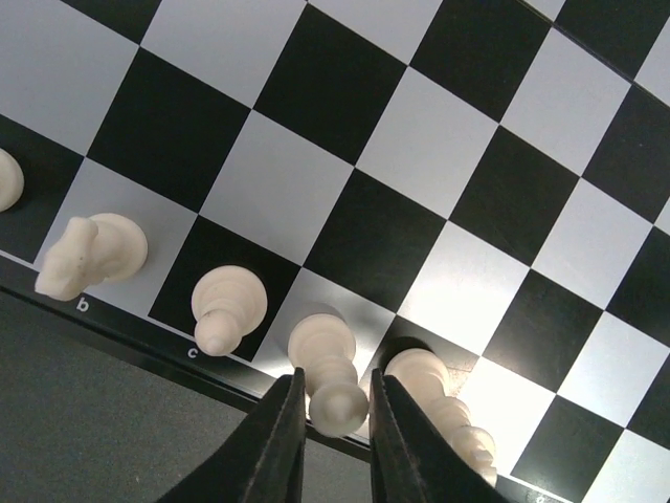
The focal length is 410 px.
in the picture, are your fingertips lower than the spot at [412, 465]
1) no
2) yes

1) no

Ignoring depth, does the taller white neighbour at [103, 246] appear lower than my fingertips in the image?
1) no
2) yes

1) no

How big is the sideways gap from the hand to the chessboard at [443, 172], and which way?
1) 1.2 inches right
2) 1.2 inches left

1) 1.2 inches right

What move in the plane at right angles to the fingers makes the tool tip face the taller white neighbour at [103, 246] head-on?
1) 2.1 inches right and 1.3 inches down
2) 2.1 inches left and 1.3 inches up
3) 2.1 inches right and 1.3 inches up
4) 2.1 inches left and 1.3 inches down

2) 2.1 inches left and 1.3 inches up

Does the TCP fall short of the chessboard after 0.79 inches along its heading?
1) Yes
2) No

1) Yes

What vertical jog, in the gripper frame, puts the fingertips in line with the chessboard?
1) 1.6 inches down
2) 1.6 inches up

2) 1.6 inches up

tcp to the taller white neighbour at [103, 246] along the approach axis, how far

0.4 inches.

